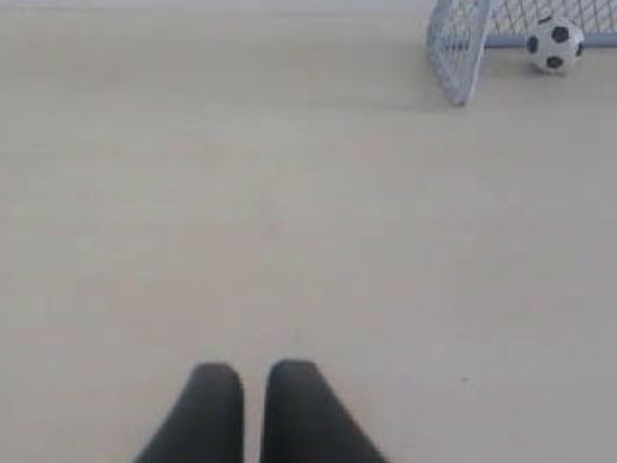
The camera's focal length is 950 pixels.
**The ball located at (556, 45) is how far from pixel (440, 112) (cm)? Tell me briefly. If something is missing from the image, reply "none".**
About 9.7 centimeters apart.

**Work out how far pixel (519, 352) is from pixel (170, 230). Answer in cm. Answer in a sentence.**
It comes to 17.4 centimeters.

